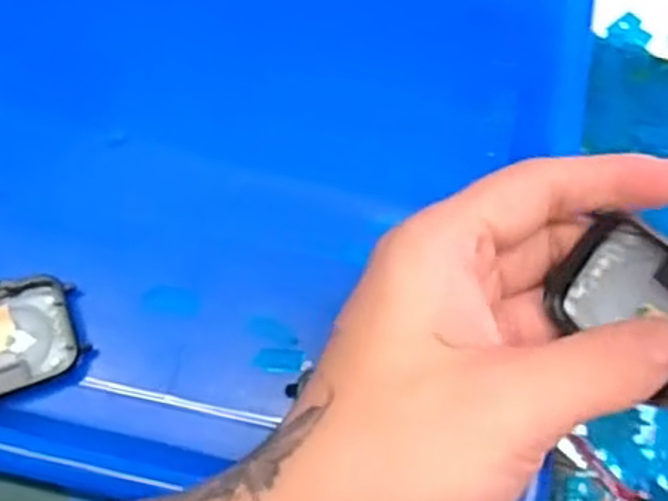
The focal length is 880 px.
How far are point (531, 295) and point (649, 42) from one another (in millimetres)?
152

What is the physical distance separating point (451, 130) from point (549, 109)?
0.041 meters

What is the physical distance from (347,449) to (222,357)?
12.2cm

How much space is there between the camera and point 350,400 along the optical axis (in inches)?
8.29

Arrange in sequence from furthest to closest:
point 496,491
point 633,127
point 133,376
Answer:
1. point 633,127
2. point 133,376
3. point 496,491

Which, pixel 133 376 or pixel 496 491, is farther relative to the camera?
pixel 133 376

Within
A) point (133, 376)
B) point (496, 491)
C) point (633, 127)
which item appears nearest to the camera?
point (496, 491)

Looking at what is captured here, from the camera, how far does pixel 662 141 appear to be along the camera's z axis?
347 millimetres

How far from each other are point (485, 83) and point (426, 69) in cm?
2.6

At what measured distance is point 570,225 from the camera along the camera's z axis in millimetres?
260

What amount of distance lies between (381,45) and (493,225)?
6.01 inches

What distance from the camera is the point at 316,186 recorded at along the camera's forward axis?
0.357 meters

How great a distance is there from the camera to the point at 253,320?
32.8cm

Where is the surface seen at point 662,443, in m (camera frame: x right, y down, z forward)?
(0.109, 0.064, 0.312)

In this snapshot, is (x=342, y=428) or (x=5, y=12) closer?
(x=342, y=428)

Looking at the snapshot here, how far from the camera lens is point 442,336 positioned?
21.7 cm

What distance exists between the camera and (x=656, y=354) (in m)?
0.232

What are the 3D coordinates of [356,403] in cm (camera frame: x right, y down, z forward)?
(0.5, 3.5, 21.0)

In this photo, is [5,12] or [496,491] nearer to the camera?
[496,491]

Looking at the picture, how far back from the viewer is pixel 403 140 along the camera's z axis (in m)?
0.356

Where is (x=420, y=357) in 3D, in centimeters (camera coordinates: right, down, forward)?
(2.0, 2.5, 21.3)

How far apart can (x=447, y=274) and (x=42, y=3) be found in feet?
0.753

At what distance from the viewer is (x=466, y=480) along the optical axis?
0.203 metres
